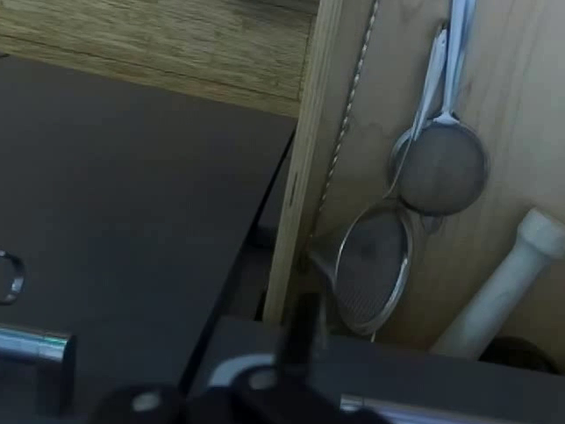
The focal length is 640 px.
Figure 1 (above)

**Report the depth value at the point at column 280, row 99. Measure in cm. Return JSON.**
{"estimate_cm": 104.3}

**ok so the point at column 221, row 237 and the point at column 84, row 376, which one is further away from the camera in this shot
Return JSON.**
{"estimate": "point at column 221, row 237"}

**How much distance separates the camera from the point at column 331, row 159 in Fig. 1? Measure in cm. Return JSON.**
{"estimate_cm": 48.0}

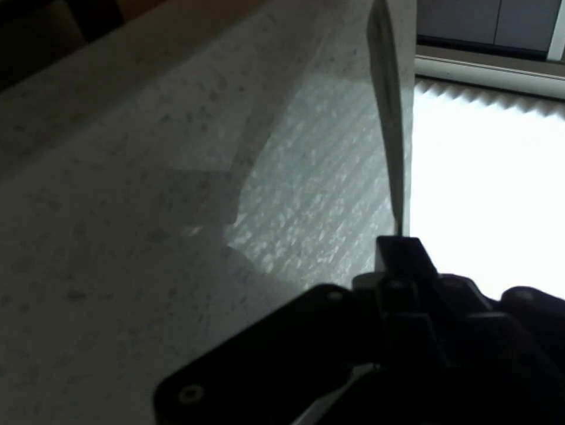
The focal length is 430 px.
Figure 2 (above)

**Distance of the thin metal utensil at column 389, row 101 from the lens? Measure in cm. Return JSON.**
{"estimate_cm": 17.7}

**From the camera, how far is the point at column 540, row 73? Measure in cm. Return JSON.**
{"estimate_cm": 105.9}

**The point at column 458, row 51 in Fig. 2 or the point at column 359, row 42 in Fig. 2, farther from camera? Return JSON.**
{"estimate": "point at column 458, row 51 in Fig. 2"}

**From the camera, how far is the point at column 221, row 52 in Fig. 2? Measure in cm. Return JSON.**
{"estimate_cm": 12.0}

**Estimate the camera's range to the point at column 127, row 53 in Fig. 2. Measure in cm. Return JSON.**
{"estimate_cm": 11.9}

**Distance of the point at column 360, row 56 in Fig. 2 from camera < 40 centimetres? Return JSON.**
{"estimate": true}

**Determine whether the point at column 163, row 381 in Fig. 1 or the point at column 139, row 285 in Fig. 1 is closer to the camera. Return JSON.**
{"estimate": "point at column 163, row 381 in Fig. 1"}

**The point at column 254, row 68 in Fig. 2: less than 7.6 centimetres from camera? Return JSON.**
{"estimate": false}

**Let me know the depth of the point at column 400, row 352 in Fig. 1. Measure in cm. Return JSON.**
{"estimate_cm": 38.7}

